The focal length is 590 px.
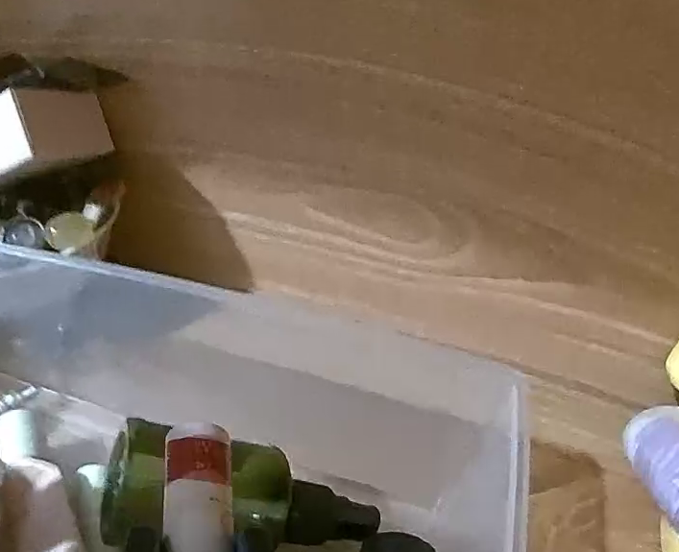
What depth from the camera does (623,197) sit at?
0.809 feet

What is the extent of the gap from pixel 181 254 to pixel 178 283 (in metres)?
0.128

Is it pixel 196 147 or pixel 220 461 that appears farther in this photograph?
pixel 196 147

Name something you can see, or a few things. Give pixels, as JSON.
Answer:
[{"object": "red band", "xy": [199, 458]}]

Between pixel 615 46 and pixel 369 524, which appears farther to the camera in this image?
pixel 615 46

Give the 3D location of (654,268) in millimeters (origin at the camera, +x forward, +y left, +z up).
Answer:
(257, -153, 11)

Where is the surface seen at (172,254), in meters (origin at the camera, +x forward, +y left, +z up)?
(0.316, 0.090, 0.013)

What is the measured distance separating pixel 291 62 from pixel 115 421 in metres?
0.174

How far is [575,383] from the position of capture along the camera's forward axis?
297 millimetres

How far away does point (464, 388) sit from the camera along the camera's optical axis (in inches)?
7.29

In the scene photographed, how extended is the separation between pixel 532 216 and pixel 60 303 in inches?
8.10

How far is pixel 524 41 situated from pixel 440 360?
139 millimetres

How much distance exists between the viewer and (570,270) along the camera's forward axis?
271mm

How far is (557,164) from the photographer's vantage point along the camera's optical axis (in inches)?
9.77

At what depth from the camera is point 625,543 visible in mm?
222

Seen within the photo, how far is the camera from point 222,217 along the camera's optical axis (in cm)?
30.0

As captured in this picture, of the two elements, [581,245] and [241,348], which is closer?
[241,348]

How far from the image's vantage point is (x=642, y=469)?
197mm
